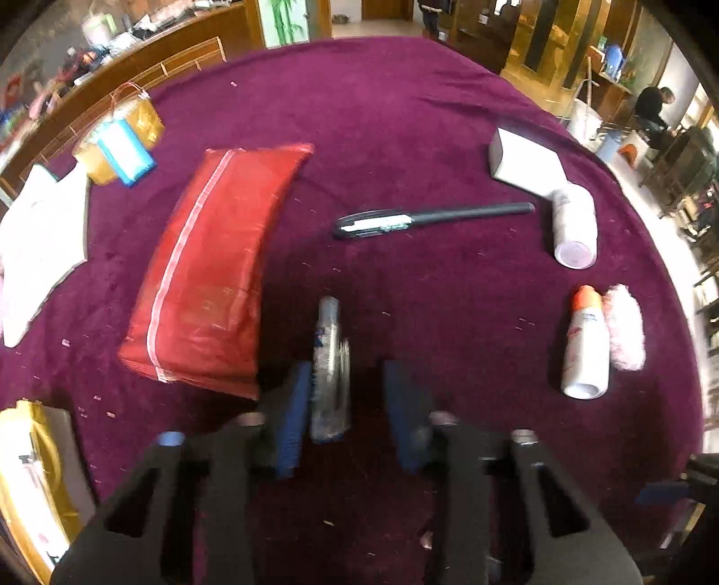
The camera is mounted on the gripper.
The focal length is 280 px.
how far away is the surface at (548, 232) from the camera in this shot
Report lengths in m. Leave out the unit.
0.158
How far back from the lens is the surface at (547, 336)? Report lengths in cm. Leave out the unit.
13.0
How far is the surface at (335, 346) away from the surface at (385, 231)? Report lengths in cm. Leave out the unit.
7.4
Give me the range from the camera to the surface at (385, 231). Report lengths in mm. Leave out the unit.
157
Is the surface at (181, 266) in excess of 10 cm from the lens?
Yes
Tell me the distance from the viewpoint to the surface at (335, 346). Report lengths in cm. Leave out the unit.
12.4
